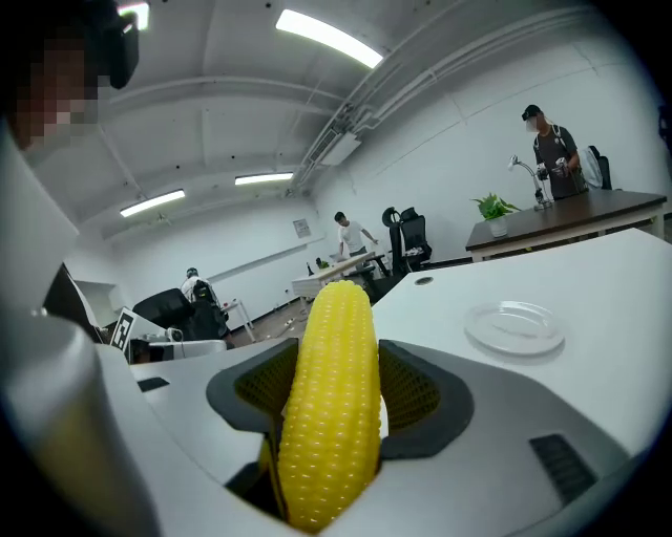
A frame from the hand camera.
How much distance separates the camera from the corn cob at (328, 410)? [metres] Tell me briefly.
From where the picture was taken, the corn cob at (328, 410) is about 0.06 m away.
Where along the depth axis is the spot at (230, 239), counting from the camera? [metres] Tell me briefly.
The spot at (230, 239) appears at a camera distance of 3.60 m.
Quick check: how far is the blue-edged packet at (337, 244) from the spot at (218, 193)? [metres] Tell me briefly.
I don't see a blue-edged packet.
